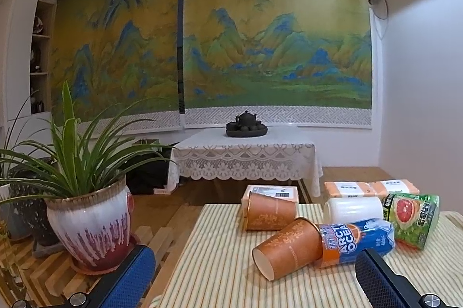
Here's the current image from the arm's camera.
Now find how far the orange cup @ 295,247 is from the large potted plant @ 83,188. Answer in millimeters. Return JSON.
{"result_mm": 334}
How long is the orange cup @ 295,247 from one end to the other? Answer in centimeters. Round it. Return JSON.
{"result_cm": 10}
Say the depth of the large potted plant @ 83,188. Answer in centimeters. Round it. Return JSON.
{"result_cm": 32}
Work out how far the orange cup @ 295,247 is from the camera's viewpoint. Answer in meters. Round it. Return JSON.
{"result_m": 0.31}
